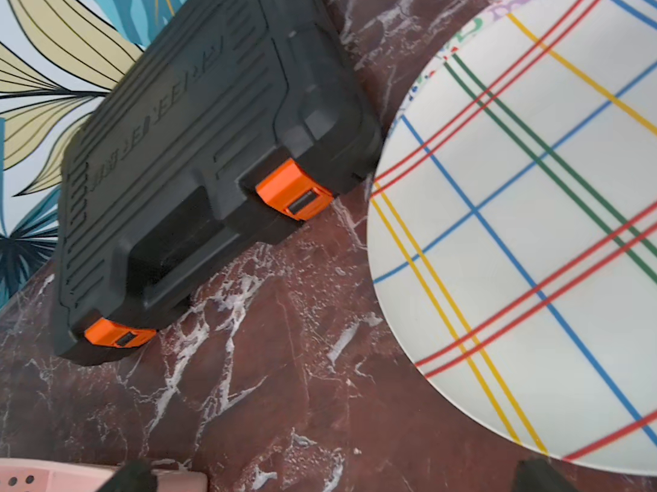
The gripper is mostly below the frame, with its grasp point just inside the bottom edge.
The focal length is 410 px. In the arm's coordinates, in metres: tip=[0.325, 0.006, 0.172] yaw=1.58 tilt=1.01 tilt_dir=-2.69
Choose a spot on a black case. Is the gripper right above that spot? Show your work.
Black case: pixel (240, 93)
Where the gripper would land: (508, 456)
Gap right in the image ≈ -0.141 m
Gap up in the image ≈ 0.236 m
Image right, in the arm's axes = (cos(yaw), sin(yaw)) = (cos(1.58), sin(1.58)) = (-0.009, 1.000)
Image up, in the arm's axes = (-sin(yaw), cos(yaw)) = (-1.000, -0.009)
Move = gap right × image right + gap up × image up = -0.141 × (-0.009, 1.000) + 0.236 × (-1.000, -0.009) = (-0.235, -0.143) m
Goal = tip + move = (0.325, 0.006) + (-0.235, -0.143) = (0.090, -0.137) m
Distance to move = √((-0.235)² + (-0.143)²) = 0.275 m
Lined up (within 0.02 m)? 0.275 ≥ 0.02, so no
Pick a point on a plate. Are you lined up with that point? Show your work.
Plate: pixel (646, 218)
Where the gripper would land: (508, 456)
Gap right in the image ≈ 0.086 m
Gap up in the image ≈ 0.103 m
Image right, in the arm's axes = (cos(yaw), sin(yaw)) = (cos(1.58), sin(1.58)) = (-0.009, 1.000)
Image up, in the arm's axes = (-sin(yaw), cos(yaw)) = (-1.000, -0.009)
Move = gap right × image right + gap up × image up = 0.086 × (-0.009, 1.000) + 0.103 × (-1.000, -0.009) = (-0.104, 0.085) m
Goal = tip + move = (0.325, 0.006) + (-0.104, 0.085) = (0.221, 0.091) m
Distance to move = √((-0.104)² + 0.085²) = 0.134 m
Lined up (within 0.02 m)? 0.134 ≥ 0.02, so no
